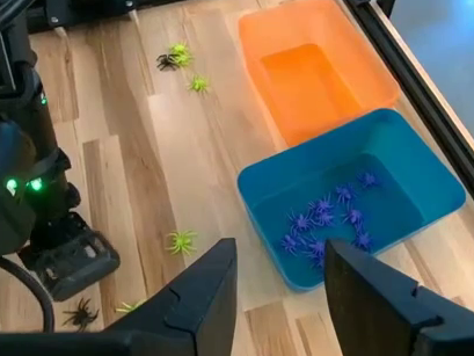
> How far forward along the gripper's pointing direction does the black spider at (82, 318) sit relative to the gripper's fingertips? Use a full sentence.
In the gripper's forward direction, the gap from the tips to the black spider at (82, 318) measures 197 mm.
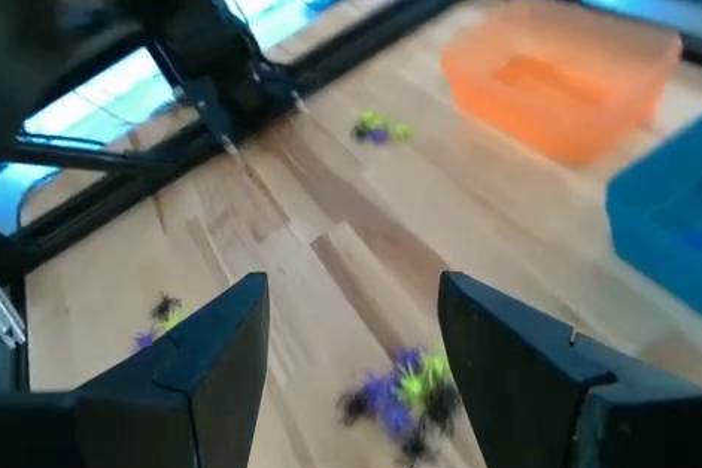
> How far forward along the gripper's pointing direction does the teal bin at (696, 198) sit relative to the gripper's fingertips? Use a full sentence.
In the gripper's forward direction, the gap from the tips to the teal bin at (696, 198) measures 265 mm.
